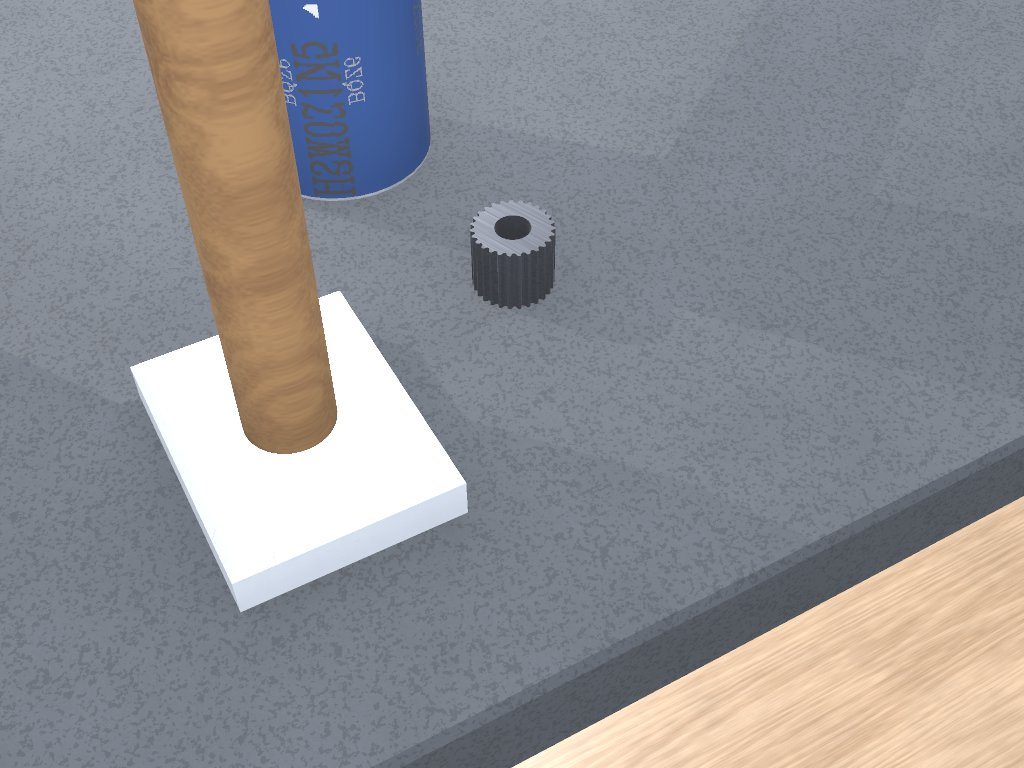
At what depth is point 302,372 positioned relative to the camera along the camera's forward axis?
27.4cm

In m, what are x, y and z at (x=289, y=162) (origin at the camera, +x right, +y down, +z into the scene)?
(-0.042, -0.041, 0.239)

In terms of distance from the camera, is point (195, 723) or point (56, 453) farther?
point (56, 453)

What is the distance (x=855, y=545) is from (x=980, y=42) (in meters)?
0.211

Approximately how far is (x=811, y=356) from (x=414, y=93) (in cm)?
13.1

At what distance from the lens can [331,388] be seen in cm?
28.9

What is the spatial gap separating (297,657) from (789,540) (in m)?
0.113

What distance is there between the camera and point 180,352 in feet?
1.024

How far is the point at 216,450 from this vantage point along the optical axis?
0.291 metres

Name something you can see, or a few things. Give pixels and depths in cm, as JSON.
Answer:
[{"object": "gear", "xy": [513, 254], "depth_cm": 32.9}]

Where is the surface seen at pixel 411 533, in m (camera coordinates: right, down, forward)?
(-0.023, 0.034, 0.289)

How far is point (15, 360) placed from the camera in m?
0.331

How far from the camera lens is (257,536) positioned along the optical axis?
0.275 metres

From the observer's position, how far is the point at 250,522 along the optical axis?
27.8 centimetres

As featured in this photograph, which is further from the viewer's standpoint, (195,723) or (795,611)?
(795,611)

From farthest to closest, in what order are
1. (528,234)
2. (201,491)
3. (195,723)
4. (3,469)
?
1. (528,234)
2. (3,469)
3. (201,491)
4. (195,723)

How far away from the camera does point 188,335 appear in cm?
33.7

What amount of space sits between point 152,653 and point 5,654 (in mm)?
31
